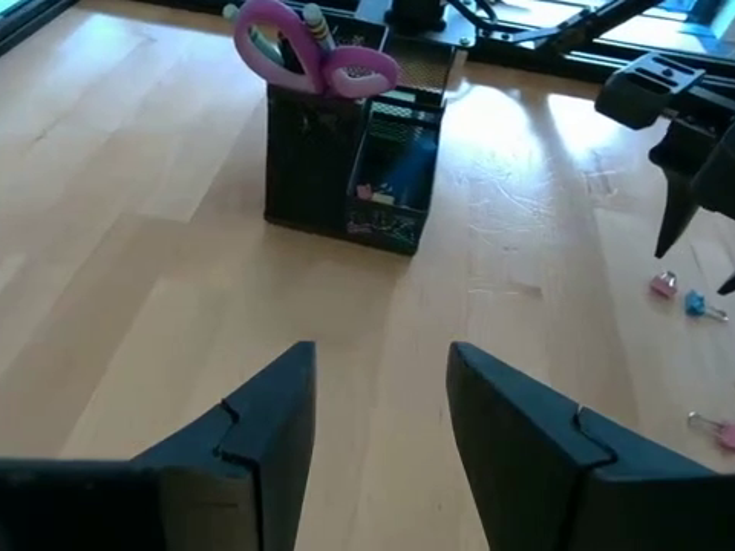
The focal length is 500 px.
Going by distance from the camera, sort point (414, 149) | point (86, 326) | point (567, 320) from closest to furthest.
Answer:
point (86, 326), point (567, 320), point (414, 149)

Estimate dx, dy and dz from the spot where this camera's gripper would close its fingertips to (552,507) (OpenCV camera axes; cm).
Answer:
(2.2, 0.9, -4.6)

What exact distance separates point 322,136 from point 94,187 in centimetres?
17.3

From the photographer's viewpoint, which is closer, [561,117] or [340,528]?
[340,528]

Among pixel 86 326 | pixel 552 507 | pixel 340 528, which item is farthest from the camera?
pixel 86 326

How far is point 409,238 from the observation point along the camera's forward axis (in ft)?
1.07

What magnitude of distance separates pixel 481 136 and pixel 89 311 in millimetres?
340

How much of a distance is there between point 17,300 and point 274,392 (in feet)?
0.86

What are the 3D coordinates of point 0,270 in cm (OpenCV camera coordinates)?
(-21.7, -0.3, 27.5)

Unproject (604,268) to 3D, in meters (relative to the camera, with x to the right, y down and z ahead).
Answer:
(0.162, -0.005, 0.356)

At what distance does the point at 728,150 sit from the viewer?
0.21 metres

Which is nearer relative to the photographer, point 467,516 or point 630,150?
point 467,516

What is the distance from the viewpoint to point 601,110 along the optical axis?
0.29 metres

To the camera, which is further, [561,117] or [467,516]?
[561,117]

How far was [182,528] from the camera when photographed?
0.123 ft

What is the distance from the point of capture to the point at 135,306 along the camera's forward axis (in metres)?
0.28

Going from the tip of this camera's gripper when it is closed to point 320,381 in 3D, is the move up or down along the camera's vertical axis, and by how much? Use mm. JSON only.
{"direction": "down", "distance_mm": 37}

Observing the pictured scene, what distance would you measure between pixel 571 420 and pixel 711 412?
0.28 metres

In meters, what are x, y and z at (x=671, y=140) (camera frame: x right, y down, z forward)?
(0.162, -0.072, 0.277)

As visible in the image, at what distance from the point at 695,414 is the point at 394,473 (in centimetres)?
17.8

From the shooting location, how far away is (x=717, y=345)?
0.33 m

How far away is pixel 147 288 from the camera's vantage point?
28.4 cm

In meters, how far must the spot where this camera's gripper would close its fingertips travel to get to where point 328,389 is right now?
0.16

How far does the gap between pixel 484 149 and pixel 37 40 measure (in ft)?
1.41

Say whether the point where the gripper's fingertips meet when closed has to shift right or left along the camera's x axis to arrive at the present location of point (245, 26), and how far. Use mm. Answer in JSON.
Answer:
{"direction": "left", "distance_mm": 53}

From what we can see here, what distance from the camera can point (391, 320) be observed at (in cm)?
29.8

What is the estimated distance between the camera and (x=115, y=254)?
29.7 cm
